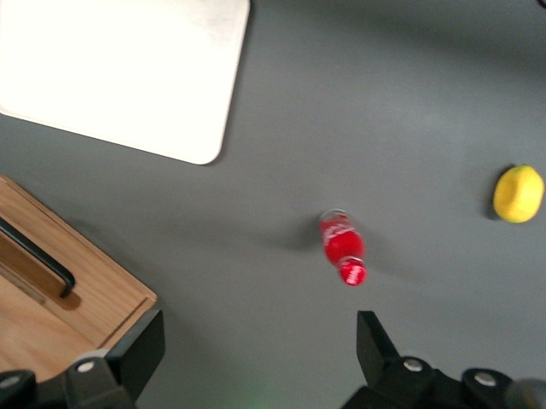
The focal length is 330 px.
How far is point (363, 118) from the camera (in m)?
0.496
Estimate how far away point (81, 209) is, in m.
0.563
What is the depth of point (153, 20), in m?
0.480
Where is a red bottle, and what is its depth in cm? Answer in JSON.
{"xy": [344, 244], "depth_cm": 40.5}
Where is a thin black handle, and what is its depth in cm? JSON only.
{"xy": [6, 227], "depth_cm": 43.5}
